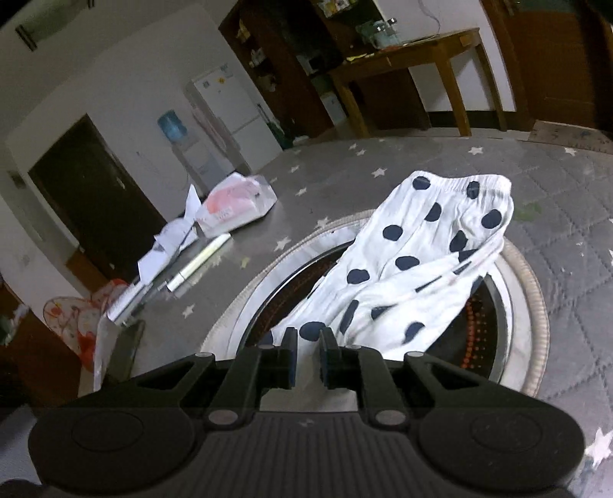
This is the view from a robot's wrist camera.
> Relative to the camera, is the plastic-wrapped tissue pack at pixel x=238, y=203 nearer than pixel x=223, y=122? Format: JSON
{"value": true}
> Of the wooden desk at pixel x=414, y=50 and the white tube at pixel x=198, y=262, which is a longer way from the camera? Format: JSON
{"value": "wooden desk"}
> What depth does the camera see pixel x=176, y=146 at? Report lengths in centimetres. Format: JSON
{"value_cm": 288.6}
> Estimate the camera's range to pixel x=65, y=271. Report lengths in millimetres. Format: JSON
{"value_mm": 2035}
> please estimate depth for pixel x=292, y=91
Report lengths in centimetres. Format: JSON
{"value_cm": 292.9}
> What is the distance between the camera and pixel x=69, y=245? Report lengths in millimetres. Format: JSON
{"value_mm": 2431}
